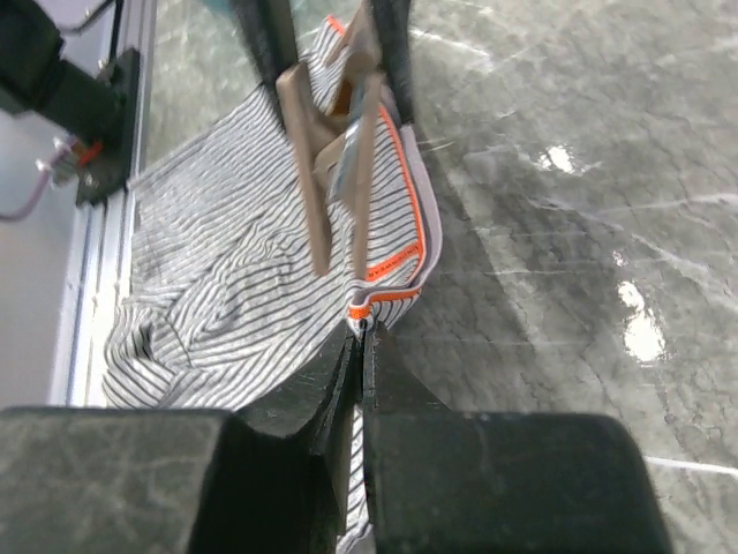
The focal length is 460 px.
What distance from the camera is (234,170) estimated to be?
353 millimetres

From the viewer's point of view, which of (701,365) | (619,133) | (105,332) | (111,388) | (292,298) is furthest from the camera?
(105,332)

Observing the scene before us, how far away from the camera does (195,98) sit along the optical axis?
42.4 cm

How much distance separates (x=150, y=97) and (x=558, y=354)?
47.2 centimetres

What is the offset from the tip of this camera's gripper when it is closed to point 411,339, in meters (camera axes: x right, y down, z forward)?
(0.022, 0.015, 0.083)

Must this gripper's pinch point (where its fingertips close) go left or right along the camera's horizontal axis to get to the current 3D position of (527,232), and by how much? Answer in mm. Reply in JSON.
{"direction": "right", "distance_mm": 79}

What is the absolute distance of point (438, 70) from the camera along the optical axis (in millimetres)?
285

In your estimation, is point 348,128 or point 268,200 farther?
point 268,200

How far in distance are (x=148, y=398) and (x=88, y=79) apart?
33.9 cm

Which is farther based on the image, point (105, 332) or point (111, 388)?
point (105, 332)

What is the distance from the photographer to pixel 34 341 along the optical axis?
41.2 centimetres

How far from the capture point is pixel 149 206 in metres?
0.39

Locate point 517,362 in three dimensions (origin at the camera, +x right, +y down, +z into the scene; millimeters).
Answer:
(63, 40, 204)

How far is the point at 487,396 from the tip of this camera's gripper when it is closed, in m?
0.09

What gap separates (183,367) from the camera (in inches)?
11.82

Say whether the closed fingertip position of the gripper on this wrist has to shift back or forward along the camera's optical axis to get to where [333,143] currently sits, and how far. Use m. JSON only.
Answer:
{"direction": "back", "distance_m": 0.042}

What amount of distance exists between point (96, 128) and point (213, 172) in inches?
7.39

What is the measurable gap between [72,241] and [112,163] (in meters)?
0.09

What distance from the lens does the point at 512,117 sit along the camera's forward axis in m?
0.25

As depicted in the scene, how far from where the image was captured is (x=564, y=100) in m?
0.24

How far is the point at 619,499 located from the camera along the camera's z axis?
3.0 cm

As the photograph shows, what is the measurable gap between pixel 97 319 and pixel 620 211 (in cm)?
39.1

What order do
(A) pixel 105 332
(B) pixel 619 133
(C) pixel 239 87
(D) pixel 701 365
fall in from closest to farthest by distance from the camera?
(D) pixel 701 365, (B) pixel 619 133, (A) pixel 105 332, (C) pixel 239 87

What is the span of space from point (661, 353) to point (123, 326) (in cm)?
32.6

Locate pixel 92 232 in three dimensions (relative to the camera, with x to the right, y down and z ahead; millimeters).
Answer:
(-272, -40, 430)

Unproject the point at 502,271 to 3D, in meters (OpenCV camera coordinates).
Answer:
(0.061, -0.001, 0.221)
